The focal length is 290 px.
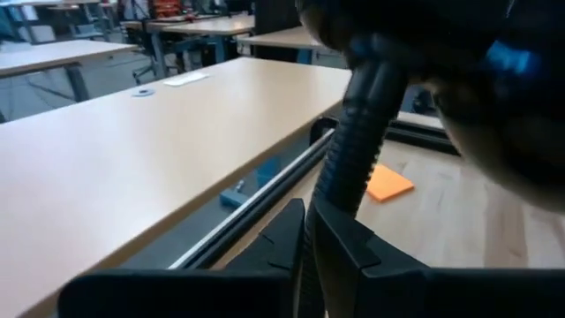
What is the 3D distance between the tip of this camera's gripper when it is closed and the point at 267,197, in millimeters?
321

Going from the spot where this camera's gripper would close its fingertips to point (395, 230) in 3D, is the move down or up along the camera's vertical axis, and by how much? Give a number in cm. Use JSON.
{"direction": "down", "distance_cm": 7.4}

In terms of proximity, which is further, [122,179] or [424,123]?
[424,123]

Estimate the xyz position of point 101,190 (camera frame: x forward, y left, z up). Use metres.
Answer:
(0.492, 0.317, -0.051)

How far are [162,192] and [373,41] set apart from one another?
464 millimetres

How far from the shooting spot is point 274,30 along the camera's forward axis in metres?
2.331

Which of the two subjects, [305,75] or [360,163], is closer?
[360,163]

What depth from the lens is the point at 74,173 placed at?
540mm

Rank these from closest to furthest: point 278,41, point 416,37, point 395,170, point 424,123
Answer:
1. point 416,37
2. point 395,170
3. point 424,123
4. point 278,41

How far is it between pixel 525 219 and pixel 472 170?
0.124 metres

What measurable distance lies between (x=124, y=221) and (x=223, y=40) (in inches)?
91.04

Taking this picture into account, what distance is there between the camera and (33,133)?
69.9 centimetres

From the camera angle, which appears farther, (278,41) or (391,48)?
(278,41)

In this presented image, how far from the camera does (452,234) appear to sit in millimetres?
374

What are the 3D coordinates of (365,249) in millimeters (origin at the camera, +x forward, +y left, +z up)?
(66, -19, -20)

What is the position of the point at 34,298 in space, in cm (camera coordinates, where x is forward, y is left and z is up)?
(31.3, 27.6, -15.2)

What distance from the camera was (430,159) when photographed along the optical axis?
0.537 m

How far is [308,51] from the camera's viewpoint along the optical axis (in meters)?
2.085

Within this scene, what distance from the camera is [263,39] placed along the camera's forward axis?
2101mm

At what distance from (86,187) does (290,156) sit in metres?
0.405

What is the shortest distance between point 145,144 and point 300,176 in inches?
15.14

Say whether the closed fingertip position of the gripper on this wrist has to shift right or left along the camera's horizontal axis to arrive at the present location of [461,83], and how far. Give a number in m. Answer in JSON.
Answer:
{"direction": "right", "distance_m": 0.056}

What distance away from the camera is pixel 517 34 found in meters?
0.096

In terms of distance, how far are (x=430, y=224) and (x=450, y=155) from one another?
0.725ft

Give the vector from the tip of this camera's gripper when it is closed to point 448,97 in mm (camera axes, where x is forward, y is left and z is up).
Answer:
(1, -54, 44)

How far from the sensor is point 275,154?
2.119ft

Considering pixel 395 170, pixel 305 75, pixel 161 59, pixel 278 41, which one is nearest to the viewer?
pixel 395 170
